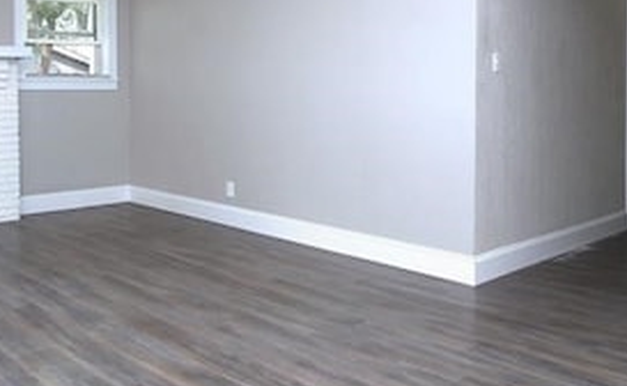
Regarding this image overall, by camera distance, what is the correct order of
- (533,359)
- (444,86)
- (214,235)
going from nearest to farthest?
1. (533,359)
2. (444,86)
3. (214,235)

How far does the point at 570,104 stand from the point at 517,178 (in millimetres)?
908

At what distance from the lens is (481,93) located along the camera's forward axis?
4.25 m

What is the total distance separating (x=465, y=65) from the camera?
4.22 meters

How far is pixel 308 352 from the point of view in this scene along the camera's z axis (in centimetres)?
316

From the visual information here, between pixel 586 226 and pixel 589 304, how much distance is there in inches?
60.8

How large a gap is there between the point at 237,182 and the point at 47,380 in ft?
10.4

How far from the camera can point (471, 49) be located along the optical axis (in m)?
4.19

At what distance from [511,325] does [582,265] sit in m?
1.43

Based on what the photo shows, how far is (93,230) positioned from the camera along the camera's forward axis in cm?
542

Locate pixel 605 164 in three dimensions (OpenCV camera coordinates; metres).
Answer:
(2.11, -0.23, 5.72)

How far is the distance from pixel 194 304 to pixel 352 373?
111cm

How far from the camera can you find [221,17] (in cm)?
572

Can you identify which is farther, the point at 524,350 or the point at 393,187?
the point at 393,187

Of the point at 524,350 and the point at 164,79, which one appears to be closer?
the point at 524,350

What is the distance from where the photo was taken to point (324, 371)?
2960 millimetres

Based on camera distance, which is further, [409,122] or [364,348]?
[409,122]

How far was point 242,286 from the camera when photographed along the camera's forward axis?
4.12 meters

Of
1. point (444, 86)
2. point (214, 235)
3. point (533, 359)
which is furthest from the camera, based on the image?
point (214, 235)

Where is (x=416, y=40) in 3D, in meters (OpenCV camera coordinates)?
(0.60, -0.93, 4.44)

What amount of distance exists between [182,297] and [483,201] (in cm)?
181

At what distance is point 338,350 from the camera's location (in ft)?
10.5

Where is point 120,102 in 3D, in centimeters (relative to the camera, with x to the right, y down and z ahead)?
(-185, -87, 665)
